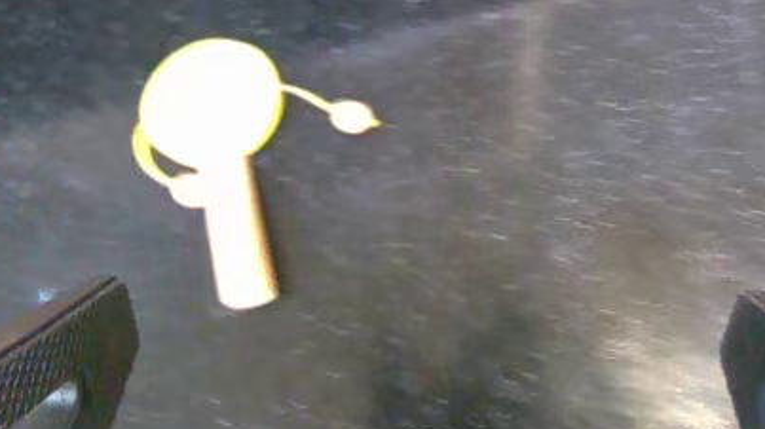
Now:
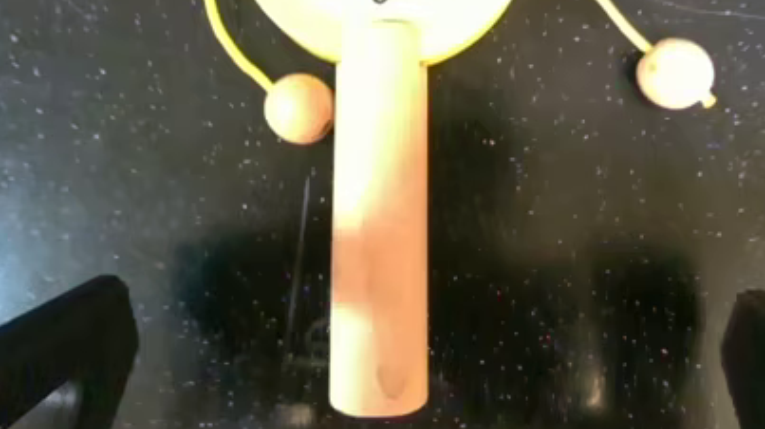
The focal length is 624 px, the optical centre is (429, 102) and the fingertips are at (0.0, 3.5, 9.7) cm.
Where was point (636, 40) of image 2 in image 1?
[330, 109]
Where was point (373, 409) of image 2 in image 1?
[244, 300]
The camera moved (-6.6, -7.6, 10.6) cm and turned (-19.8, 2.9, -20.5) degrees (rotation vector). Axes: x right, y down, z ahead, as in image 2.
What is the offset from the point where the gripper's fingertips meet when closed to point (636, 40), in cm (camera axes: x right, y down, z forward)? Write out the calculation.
Match in image 1: (330, 109)
Lens distortion: small
Without the rotation = (330, 109) rotated by (19.8, -2.9, 20.5) degrees = (334, -156)
Disparity in x = 334 − 636 = -302 px
Pixels from centre = 334 − 429 = -95 px
Depth = (focal length × move right − pixels from centre × move ahead) ÷ disparity = (624 × (-6.6) − (-95) × 10.6) ÷ (-302) = (-4118.4 − (-1007)) ÷ (-302) = -3111.4 ÷ (-302) = 10.3 cm
Right of the camera = (x − centre x) × depth ÷ focal length = (636 − 429) × 10.3 ÷ 624 = 3.4 cm
Down from the camera = (y − centre y) × depth ÷ focal length = (40 − 102) × 10.3 ÷ 624 = -1.0 cm
Offset = (right, down, depth) − fingertips = (3.4, -1.0, 10.3) − (0.0, 3.5, 9.7) = (3.4, -4.5, 0.6) cm
Is that point where the fingertips would close? no
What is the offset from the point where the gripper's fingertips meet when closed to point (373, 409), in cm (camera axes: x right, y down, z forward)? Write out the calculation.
Match in image 1: (244, 300)
Lens distortion: small
Without the rotation = (244, 300) rotated by (19.8, -2.9, 20.5) degrees = (196, 3)
Disparity in y = 3 − 409 = -406 px
Pixels from centre = 3 − 102 = -99 px
Depth = (focal length × move down − pixels from centre × move ahead) ÷ disparity = (624 × (-7.6) − (-99) × 10.6) ÷ (-406) = (-4742.4 − (-1049.4)) ÷ (-406) = -3693 ÷ (-406) = 9.1 cm
Right of the camera = (x − centre x) × depth ÷ focal length = (373 − 429) × 9.1 ÷ 624 = -0.8 cm
Down from the camera = (y − centre y) × depth ÷ focal length = (409 − 102) × 9.1 ÷ 624 = 4.5 cm
Offset = (right, down, depth) − fingertips = (-0.8, 4.5, 9.1) − (0.0, 3.5, 9.7) = (-0.8, 1.0, -0.6) cm
Is that point where the fingertips would close? yes
